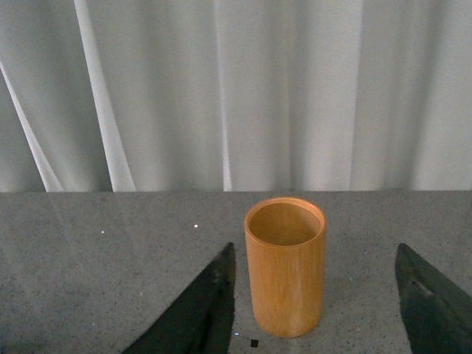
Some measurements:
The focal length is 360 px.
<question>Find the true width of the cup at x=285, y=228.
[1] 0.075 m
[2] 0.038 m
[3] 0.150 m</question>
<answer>1</answer>
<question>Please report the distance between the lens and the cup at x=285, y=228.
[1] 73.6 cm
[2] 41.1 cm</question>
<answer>2</answer>
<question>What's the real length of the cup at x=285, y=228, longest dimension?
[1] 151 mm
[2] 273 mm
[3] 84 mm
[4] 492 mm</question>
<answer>1</answer>
